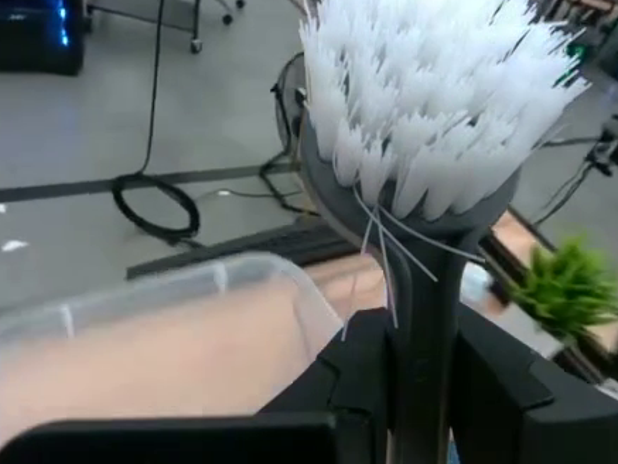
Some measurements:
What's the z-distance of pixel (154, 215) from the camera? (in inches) 67.3 inches
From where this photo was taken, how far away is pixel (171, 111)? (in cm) 227.1 centimetres
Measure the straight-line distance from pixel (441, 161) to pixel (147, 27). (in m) 3.201 metres
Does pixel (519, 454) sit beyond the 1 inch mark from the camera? yes
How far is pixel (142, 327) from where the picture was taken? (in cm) 43.4 centimetres
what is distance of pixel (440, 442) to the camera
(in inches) 3.2 inches
